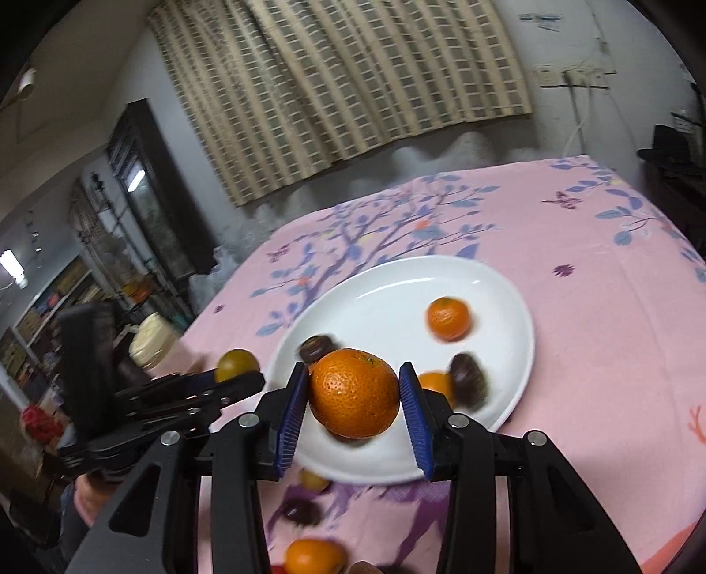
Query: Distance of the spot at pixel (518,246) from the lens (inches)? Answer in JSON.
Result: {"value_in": 12.1}
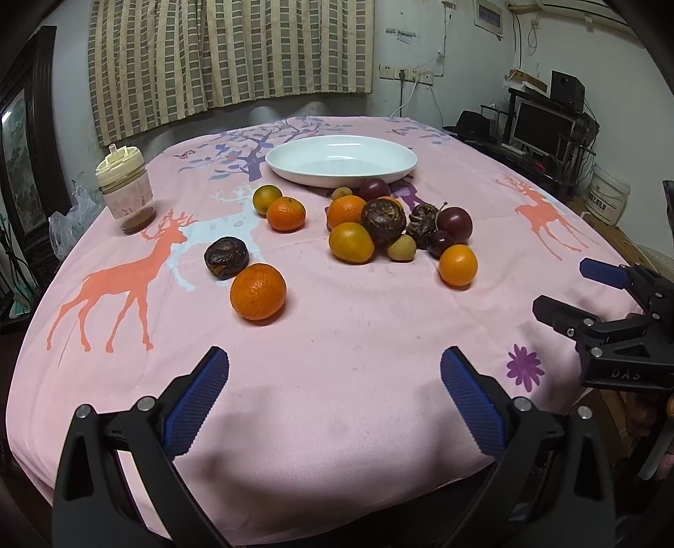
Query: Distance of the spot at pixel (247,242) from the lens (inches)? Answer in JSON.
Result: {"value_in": 10.6}
